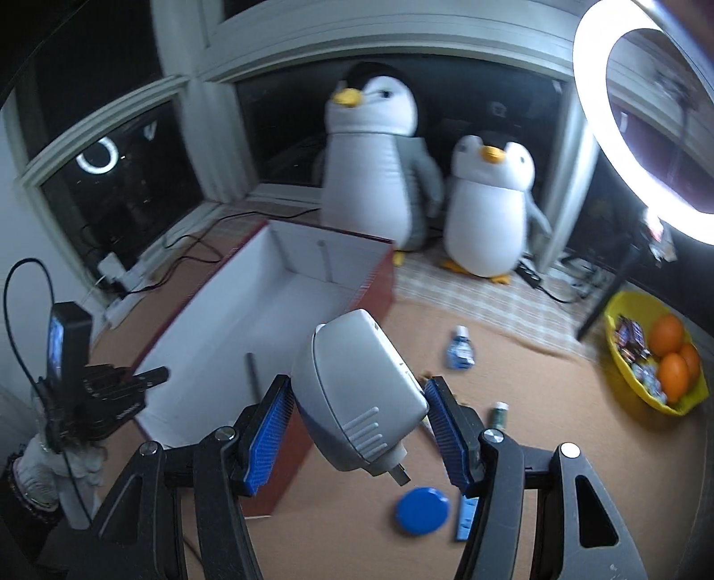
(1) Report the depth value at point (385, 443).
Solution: 0.09 metres
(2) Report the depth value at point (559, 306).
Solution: 0.34 metres
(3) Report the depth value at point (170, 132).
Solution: 0.43 metres
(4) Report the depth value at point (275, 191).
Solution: 0.61 metres
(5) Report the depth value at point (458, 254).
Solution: 0.37 metres
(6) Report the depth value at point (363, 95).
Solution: 0.27 metres
